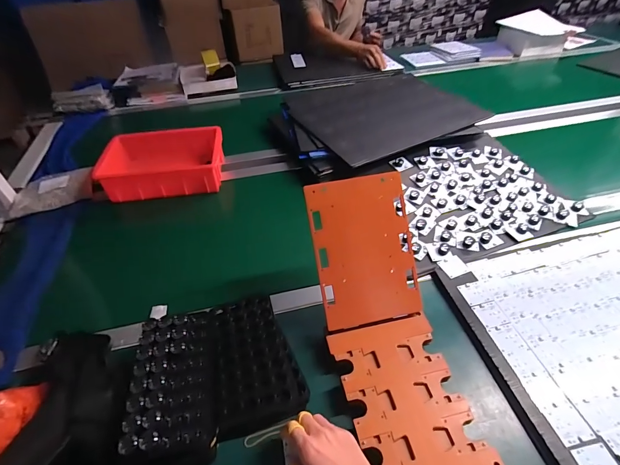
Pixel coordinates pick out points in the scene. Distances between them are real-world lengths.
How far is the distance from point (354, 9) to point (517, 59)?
72.4 cm

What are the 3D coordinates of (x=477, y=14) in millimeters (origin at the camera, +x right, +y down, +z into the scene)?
(1056, -1380, 2170)

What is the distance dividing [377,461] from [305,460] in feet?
0.332

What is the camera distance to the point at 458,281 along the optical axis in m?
0.646

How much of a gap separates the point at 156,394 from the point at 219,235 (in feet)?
2.192

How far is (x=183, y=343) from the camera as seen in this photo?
505 mm

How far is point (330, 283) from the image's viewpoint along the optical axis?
0.548m

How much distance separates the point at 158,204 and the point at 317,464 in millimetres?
818

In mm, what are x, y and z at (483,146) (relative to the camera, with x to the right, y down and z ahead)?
(466, -231, 921)

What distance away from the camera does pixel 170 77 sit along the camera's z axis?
4.048ft

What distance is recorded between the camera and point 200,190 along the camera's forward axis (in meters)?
0.851

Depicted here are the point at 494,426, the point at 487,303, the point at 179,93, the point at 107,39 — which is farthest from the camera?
the point at 107,39

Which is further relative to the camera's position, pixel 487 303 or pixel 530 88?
pixel 530 88

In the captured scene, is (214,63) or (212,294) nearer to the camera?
(212,294)

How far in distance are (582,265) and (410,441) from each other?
1.578ft

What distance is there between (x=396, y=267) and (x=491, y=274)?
21.4 cm

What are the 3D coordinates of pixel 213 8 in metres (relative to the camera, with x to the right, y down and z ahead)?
(-0.589, -1.364, 2.092)

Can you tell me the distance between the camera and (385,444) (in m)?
0.444

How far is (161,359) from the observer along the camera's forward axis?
1.581ft

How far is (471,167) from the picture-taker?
2.825ft

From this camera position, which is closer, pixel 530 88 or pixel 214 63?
pixel 214 63

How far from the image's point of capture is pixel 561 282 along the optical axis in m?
0.631

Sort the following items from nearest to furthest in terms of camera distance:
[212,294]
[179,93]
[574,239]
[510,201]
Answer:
[574,239]
[510,201]
[212,294]
[179,93]
